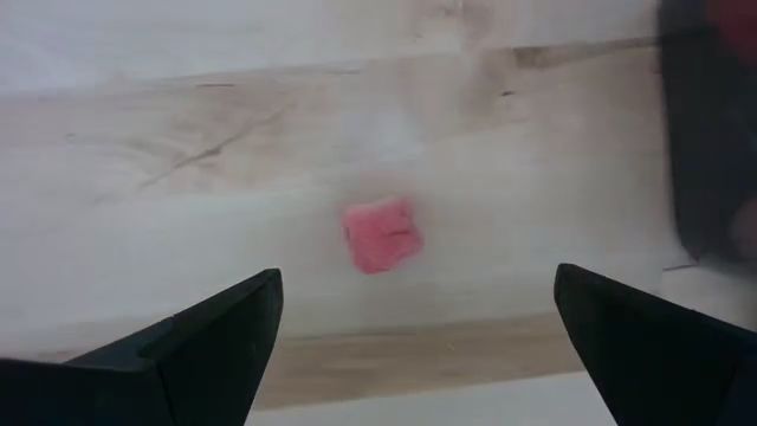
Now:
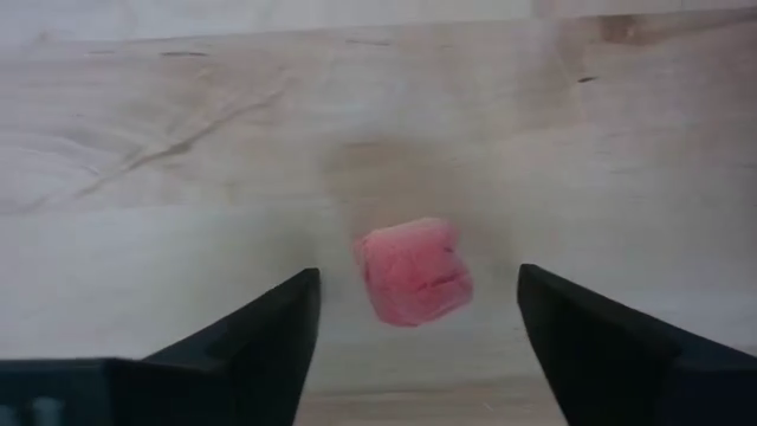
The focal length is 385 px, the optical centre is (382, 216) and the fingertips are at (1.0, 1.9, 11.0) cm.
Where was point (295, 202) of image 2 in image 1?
[296, 188]
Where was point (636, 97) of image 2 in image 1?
[546, 107]
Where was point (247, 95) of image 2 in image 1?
[260, 113]
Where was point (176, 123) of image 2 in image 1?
[209, 134]
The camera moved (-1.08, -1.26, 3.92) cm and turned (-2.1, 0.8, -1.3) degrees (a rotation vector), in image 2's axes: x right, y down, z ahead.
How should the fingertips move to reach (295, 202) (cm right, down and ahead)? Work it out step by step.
Match in image 1: (296, 188)
Lens distortion: small
Without the rotation = (296, 188) rotated by (2.1, -0.8, 1.3) degrees = (291, 172)
Shift in y = 172 - 202 = -30 px
Pixels from centre = 172 - 216 = -44 px
Depth = (focal length × move down - pixels from centre × move ahead) / shift = (385 × (-1.26) - (-44) × 3.92) / (-30) = (-485.1 - (-172.48)) / (-30) = -312.62 / (-30) = 10.4 cm
Right of the camera = (x - centre x) × depth / focal length = (295 - 382) × 10.4 / 385 = -2.4 cm
Down from the camera = (y - centre y) × depth / focal length = (202 - 216) × 10.4 / 385 = -0.4 cm
Offset = (right, down, depth) - fingertips = (-2.4, -0.4, 10.4) - (1.0, 1.9, 11.0) = (-3.4, -2.3, -0.6) cm
Between the fingers? no
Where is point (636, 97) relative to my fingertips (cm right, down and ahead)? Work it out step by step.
Match in image 1: (546, 107)
Lens distortion: small
Without the rotation = (546, 107) rotated by (2.1, -0.8, 1.3) degrees = (544, 96)
Shift in x = 544 - 636 = -92 px
Pixels from centre = 544 - 382 = 162 px
Depth = (focal length × move right - pixels from centre × move ahead) / shift = (385 × (-1.08) - 162 × 3.92) / (-92) = (-415.8 - 635.04) / (-92) = -1050.84 / (-92) = 11.4 cm
Right of the camera ≈ 7.7 cm
Down from the camera ≈ -3.6 cm
Offset = (right, down, depth) - fingertips = (7.7, -3.6, 11.4) - (1.0, 1.9, 11.0) = (6.7, -5.5, 0.4) cm
Between the fingers? no
